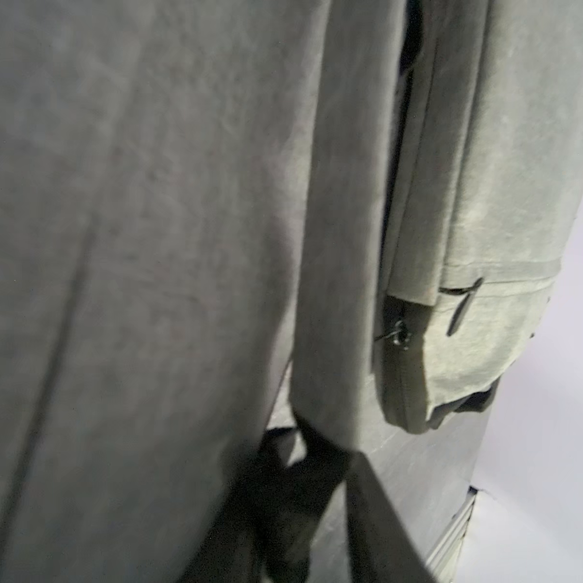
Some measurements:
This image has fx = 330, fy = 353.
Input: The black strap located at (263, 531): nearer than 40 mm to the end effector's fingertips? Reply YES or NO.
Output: YES
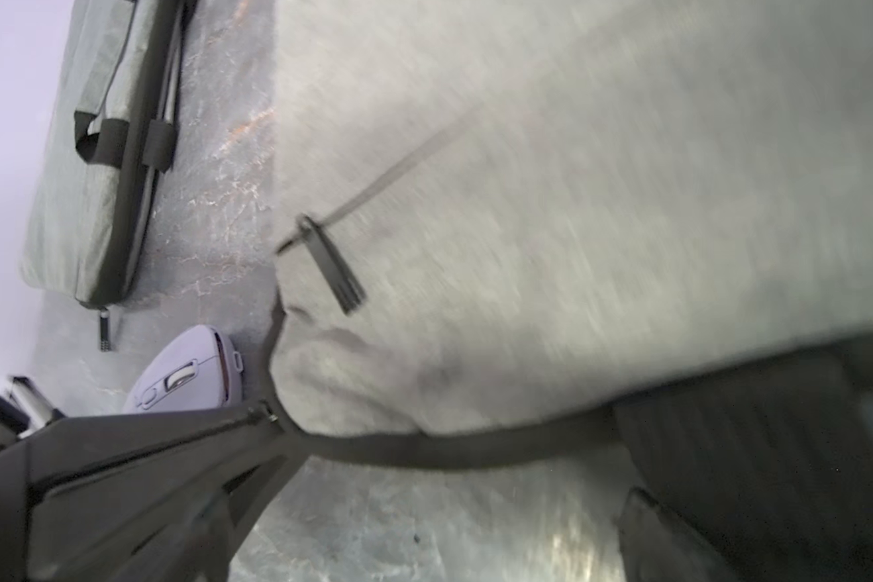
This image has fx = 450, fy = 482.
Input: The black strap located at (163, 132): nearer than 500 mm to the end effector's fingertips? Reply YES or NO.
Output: YES
